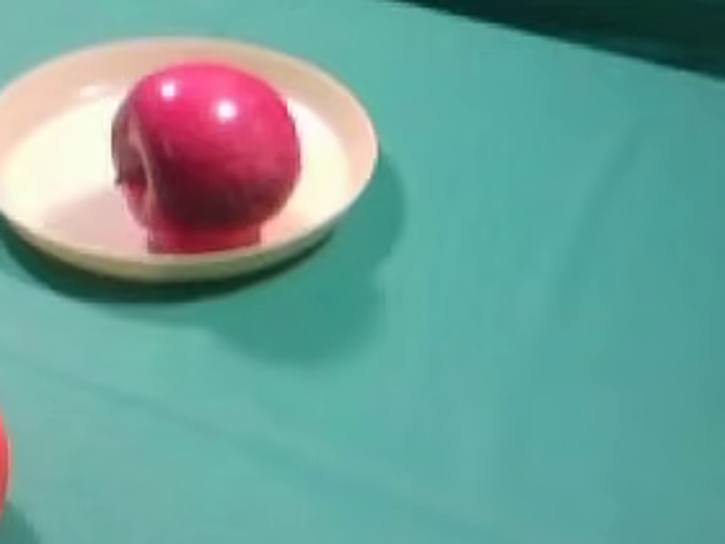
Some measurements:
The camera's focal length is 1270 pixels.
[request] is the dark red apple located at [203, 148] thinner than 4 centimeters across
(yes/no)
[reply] no
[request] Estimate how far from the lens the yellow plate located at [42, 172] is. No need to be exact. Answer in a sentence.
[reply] The image puts the yellow plate located at [42, 172] at a depth of 53 centimeters.
